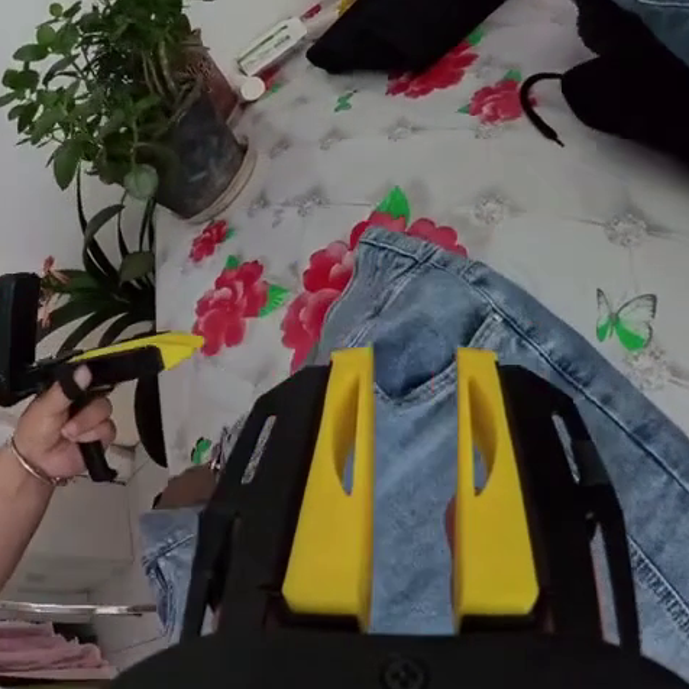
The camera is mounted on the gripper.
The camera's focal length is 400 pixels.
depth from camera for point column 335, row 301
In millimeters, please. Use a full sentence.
In camera coordinates, point column 335, row 301 has a depth of 376 millimeters.
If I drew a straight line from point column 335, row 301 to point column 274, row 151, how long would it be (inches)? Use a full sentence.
The straight-line distance between point column 335, row 301 and point column 274, row 151 is 15.1 inches.
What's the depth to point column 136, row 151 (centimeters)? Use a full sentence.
Relative to the camera, point column 136, row 151 sits at a depth of 43.0 centimeters.
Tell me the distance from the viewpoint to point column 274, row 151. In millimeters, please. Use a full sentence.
Seen from the camera, point column 274, row 151 lies at a depth of 620 millimeters.
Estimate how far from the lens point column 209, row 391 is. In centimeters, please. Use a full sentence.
The estimated depth of point column 209, row 391 from the camera is 46.1 centimeters.
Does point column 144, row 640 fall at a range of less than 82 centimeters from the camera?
no
